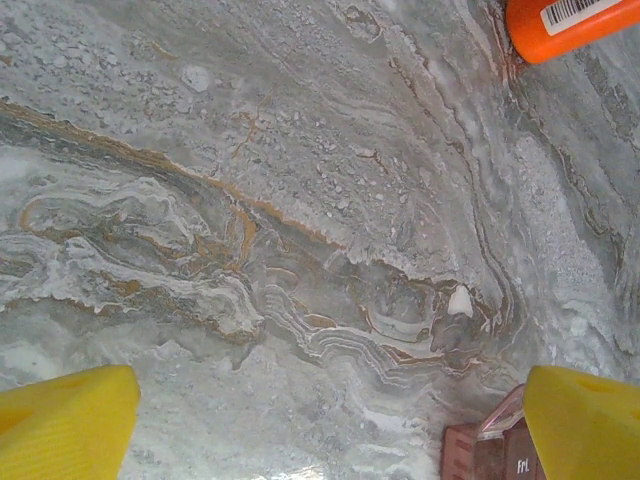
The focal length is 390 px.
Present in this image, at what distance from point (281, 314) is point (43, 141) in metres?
0.107

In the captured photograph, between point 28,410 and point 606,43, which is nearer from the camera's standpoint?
point 28,410

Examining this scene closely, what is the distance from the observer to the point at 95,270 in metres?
0.135

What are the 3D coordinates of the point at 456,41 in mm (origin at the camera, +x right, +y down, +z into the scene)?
(79, -119, 234)

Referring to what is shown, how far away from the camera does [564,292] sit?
285mm

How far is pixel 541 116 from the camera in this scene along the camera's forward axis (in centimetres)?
27.7

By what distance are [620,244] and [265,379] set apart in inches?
12.89

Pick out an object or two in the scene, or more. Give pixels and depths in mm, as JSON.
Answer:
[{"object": "bottle", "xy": [560, 30], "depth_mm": 237}]

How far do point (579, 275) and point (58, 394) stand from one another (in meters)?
0.331

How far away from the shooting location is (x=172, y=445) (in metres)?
0.145

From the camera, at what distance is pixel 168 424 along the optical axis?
0.476ft

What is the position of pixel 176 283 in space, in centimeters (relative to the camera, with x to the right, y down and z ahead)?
(-5.6, 1.6, 14.8)

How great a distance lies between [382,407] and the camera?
196 mm

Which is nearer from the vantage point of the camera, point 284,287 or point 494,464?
point 284,287

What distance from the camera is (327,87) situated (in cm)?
18.6

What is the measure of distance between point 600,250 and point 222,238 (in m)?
0.306

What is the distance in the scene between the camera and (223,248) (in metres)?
0.158

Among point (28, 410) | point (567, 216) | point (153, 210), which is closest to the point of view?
point (28, 410)
